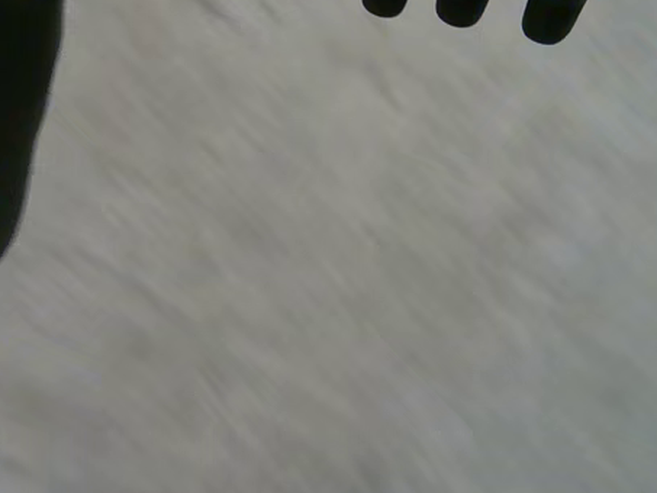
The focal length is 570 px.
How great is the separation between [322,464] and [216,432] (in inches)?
4.21

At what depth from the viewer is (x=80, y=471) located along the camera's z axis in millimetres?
513

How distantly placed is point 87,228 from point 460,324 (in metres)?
0.376

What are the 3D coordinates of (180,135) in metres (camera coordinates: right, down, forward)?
(-0.142, -0.107, 0.536)

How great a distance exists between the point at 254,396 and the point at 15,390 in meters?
0.218

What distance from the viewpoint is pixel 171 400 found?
531mm

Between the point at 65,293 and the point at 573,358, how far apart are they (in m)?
0.511

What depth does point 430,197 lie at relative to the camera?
58.8 centimetres

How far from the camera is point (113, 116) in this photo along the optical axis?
523mm

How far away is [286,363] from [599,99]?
1.429ft

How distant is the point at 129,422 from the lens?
1.716 feet

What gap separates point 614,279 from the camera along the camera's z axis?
0.629 metres

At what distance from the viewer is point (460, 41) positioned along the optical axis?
59.8 centimetres

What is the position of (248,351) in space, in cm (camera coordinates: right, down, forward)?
(-7.7, 10.0, 54.7)

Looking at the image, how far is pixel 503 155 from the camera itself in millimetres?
606

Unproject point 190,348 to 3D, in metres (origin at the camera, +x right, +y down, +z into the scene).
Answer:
(-0.130, 0.096, 0.535)

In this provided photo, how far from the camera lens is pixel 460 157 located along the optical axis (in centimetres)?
59.5

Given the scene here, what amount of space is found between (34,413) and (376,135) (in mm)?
418
